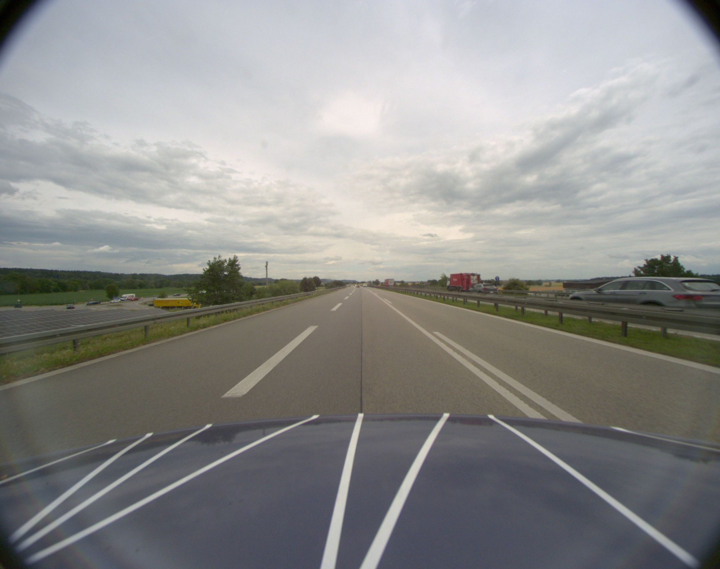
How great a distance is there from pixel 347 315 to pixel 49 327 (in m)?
61.9

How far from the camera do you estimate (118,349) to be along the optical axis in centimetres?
673

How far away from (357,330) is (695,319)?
8721 millimetres

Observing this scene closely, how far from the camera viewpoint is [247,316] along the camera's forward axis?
45.3 ft

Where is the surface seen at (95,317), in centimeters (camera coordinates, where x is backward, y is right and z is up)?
(-5393, -5668, -638)

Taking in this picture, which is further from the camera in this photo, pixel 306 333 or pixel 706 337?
pixel 306 333

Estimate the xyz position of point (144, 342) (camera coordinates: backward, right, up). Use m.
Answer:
(-7.96, -6.84, -1.74)

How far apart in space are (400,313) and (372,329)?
467 cm

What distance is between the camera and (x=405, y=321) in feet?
35.8

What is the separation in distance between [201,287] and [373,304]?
16.7 m

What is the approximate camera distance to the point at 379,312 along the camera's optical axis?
1435 cm

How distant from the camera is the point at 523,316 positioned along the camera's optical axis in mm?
11418

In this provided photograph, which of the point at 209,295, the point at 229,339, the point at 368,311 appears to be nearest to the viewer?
the point at 229,339

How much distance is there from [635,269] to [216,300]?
218ft

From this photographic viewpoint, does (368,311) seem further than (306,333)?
Yes

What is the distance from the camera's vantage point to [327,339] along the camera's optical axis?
7.83m

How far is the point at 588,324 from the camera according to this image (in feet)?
27.3

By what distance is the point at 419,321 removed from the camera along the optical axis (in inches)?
423

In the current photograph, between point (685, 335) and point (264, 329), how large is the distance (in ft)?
36.3

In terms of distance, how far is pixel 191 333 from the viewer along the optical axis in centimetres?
922

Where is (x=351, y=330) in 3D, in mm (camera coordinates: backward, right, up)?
(-9080, -356, -1552)

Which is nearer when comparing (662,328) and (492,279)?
(662,328)

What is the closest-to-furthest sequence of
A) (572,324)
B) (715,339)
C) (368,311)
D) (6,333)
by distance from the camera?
(715,339) → (572,324) → (368,311) → (6,333)
